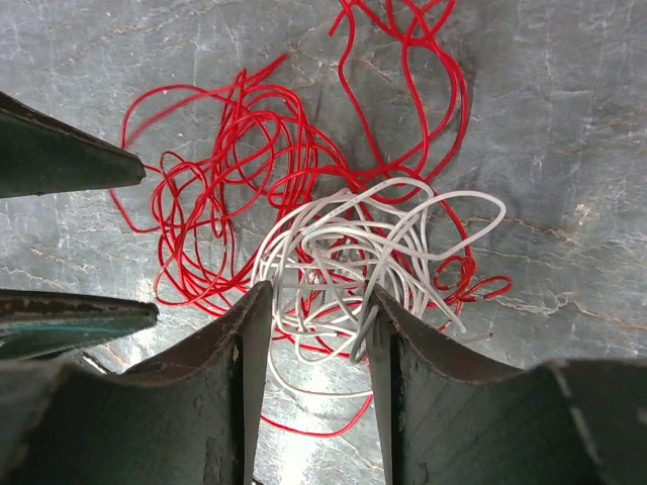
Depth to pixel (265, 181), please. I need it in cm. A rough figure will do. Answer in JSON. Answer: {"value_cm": 20}
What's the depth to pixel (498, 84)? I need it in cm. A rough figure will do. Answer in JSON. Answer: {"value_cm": 15}
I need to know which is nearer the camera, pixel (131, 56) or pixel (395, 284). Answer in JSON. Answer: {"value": "pixel (395, 284)"}
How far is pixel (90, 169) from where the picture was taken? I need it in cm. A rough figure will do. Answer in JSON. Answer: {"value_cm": 15}
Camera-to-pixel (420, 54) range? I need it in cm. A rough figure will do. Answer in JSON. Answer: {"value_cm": 16}
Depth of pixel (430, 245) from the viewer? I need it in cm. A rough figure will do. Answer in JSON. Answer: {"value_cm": 17}
